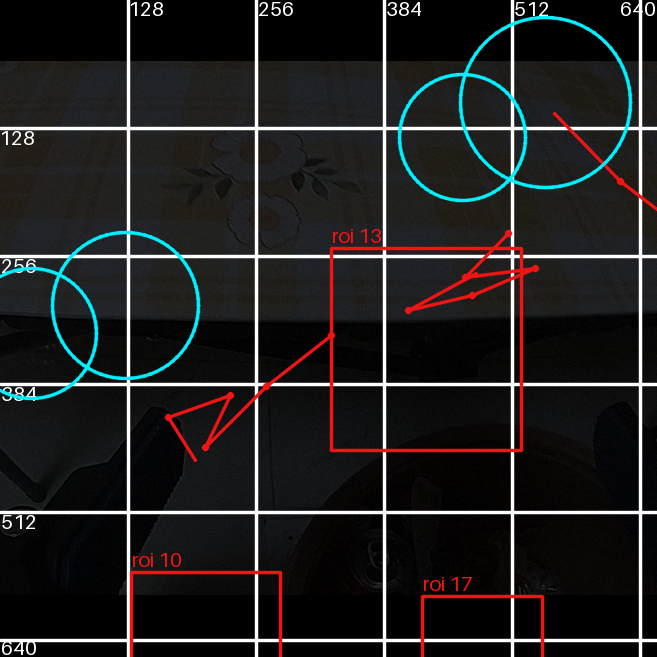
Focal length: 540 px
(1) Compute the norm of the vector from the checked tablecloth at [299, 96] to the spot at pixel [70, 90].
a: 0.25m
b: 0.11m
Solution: b
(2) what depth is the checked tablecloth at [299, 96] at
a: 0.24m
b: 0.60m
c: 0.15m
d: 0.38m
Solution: a
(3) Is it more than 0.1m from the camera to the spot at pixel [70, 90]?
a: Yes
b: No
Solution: a
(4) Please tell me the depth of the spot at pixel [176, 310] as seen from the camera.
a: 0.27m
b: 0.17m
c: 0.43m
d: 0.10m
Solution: b
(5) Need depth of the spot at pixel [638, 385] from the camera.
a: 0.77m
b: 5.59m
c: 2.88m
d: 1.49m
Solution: a
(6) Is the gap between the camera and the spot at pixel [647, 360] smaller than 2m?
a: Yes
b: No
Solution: a
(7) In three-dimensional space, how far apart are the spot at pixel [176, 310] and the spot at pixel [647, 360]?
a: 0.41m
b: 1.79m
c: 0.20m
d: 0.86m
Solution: d
